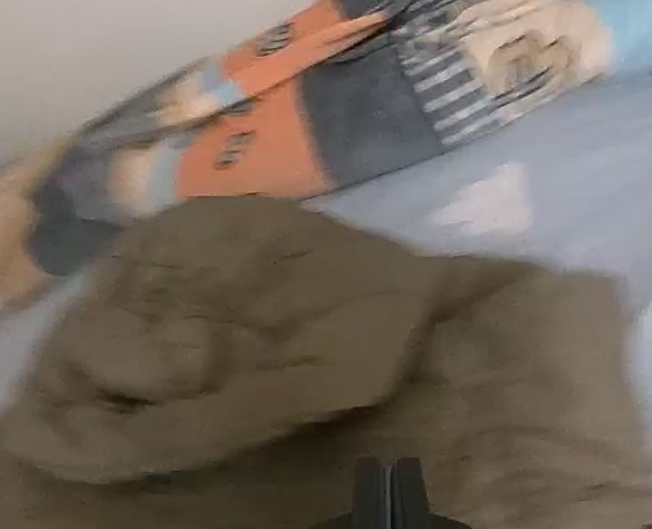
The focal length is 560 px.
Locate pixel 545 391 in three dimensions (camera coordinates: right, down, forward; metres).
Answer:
(0.098, 0.056, 0.232)

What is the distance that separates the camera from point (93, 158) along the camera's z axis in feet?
2.10

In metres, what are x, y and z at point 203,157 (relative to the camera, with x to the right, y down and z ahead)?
(-0.134, -0.118, 0.593)

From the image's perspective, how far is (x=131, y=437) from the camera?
26.0 cm

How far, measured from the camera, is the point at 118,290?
34.1 centimetres

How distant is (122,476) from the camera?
24.9cm

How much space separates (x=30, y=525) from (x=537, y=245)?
389mm

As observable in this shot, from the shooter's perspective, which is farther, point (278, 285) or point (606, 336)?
point (278, 285)

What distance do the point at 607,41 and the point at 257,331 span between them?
1.357ft

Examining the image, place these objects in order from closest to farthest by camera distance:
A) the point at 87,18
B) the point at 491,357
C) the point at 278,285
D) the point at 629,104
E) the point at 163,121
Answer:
the point at 491,357 → the point at 278,285 → the point at 629,104 → the point at 163,121 → the point at 87,18

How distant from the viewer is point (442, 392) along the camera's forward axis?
25.7 centimetres

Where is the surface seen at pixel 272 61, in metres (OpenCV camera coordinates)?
(-0.065, -0.236, 0.615)

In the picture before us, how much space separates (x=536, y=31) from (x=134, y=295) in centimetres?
41.1

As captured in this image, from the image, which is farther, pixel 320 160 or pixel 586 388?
pixel 320 160

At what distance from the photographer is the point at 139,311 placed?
327 mm

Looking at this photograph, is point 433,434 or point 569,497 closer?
point 569,497

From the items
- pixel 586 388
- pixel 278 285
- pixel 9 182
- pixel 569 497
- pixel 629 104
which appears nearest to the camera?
pixel 569 497

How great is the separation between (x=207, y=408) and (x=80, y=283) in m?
0.51

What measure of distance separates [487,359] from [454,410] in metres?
0.03

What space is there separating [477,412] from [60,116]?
3.733 feet

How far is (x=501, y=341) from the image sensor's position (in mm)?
264

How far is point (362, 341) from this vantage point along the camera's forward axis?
0.24 m

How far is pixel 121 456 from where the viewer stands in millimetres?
253
